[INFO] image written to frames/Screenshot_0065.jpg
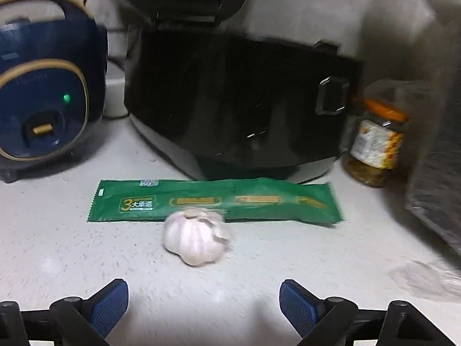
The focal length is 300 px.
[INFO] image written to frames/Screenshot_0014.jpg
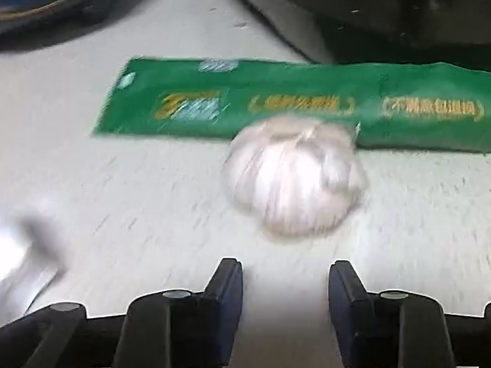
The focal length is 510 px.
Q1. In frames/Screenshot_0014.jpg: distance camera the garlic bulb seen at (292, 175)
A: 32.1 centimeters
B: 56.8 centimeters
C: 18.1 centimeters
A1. C

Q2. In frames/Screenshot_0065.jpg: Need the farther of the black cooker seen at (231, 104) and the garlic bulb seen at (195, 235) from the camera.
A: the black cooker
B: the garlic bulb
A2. A

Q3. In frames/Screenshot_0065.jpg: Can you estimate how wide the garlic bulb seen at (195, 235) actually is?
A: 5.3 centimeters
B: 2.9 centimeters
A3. A

